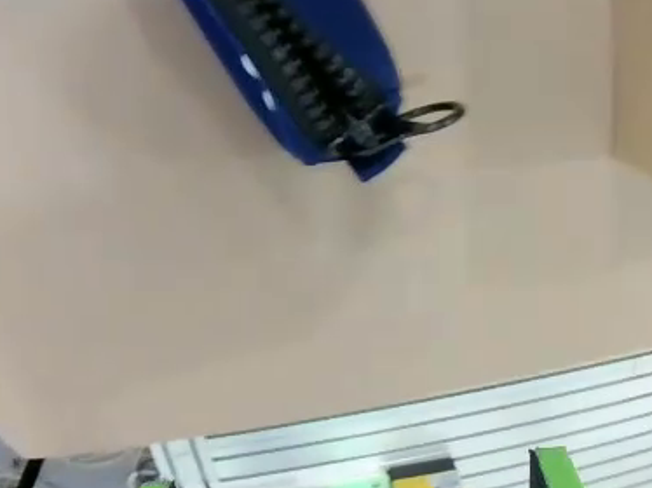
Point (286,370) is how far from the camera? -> 0.433 m.
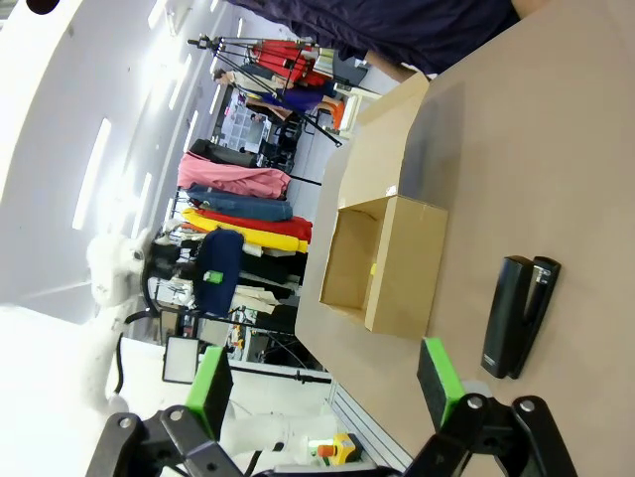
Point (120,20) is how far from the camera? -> 2.420 m.
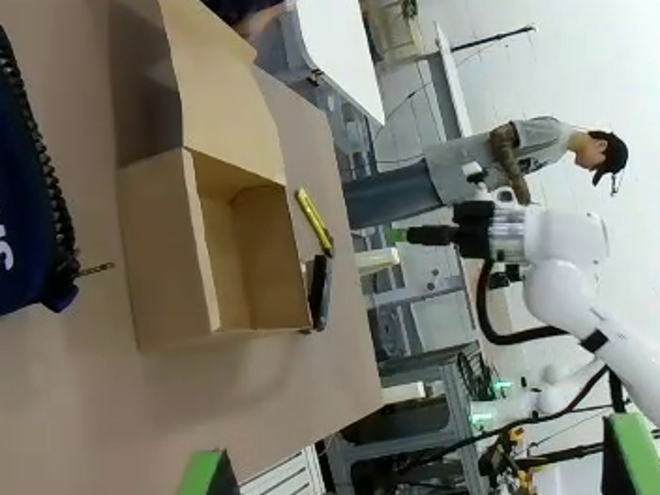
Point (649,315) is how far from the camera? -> 3.842 m.
